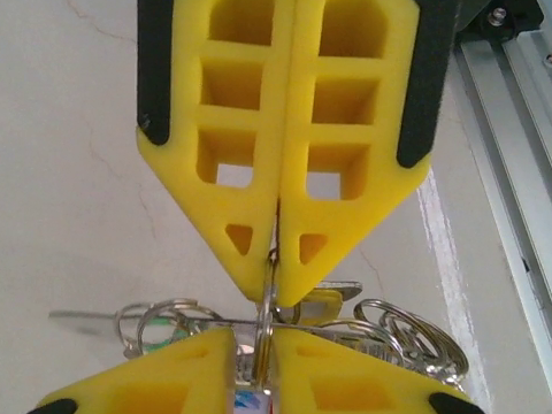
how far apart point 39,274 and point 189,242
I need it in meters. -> About 0.101 metres
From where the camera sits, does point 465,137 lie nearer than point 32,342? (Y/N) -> N
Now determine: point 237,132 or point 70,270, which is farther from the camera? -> Point 70,270
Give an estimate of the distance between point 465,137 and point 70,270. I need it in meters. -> About 0.280 metres
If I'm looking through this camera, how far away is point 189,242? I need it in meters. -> About 0.295 metres
